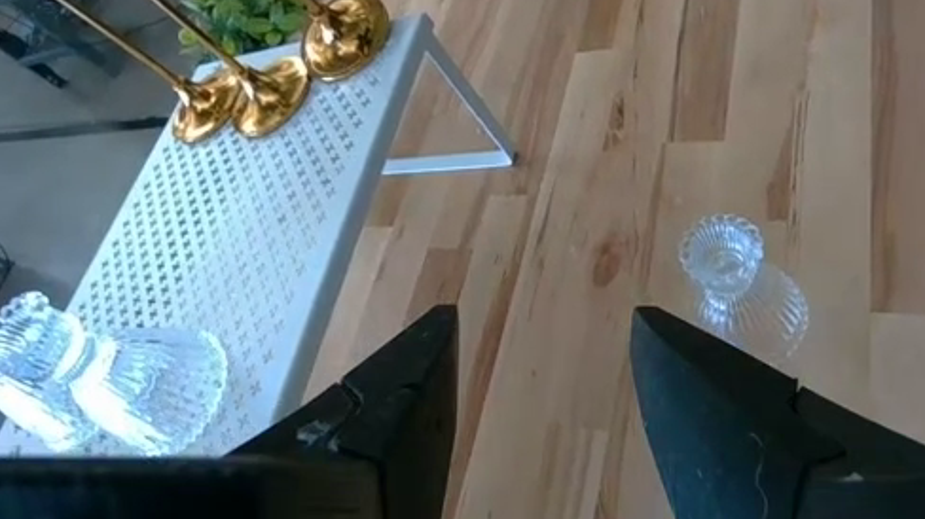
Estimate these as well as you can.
### Find: distance between gripper tips and the gold candle stick holder near (273,88). [cm] Format: JSON
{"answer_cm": 36.3}

### left or right of the gripper, the shiny brass candlestick near (349,21)? Format: JSON
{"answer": "left"}

### How far should I advance the hand so its fingertips are level with the shiny brass candlestick near (349,21)? [cm] Format: JSON
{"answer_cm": 31.9}

### To aim straight at the shiny brass candlestick near (349,21), how far up or down in the end effector's frame should the gripper travel? [cm] Format: JSON Use signs: + is down.
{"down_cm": -5.0}

